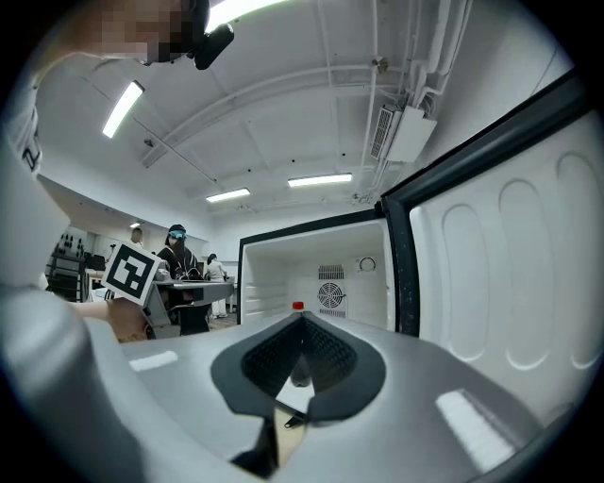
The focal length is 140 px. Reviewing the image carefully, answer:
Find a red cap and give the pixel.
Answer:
(298,307)

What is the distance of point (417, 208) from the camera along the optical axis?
0.13 metres

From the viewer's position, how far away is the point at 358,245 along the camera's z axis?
33.4 centimetres

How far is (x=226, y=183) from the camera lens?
3.46 m

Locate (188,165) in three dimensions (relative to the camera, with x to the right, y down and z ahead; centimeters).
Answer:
(-267.6, -177.7, 261.0)

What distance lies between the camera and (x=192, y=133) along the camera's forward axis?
6.016ft

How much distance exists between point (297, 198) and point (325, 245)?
4.12m

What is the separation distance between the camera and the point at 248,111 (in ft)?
5.49

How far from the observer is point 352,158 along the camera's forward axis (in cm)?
274.1

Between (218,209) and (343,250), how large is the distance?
5.08m

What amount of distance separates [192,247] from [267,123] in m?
4.55

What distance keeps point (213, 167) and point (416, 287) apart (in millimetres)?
3947

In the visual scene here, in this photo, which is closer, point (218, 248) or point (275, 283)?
point (275, 283)

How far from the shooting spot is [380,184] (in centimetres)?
314.4

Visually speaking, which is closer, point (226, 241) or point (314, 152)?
point (314, 152)

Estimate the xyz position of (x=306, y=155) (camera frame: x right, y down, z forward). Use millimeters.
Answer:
(93, -1797, 2731)

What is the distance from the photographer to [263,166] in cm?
301.4

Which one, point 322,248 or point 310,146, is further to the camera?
point 310,146
